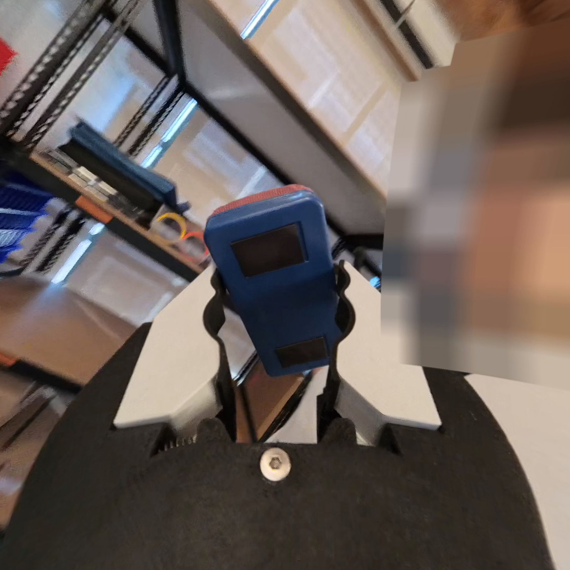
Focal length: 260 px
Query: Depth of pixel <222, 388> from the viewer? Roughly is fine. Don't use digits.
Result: Three inches
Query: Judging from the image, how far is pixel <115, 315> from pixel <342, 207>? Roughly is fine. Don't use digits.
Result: Fifty-two inches
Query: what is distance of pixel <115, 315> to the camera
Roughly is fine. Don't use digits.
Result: Fifty-three inches
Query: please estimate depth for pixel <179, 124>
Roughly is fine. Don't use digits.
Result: Fifty-one inches
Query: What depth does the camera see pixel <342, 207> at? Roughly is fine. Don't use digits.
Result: Fifty-two inches
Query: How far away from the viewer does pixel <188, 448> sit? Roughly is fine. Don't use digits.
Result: Two inches
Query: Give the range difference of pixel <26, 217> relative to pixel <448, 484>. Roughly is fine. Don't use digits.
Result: Thirty-seven inches
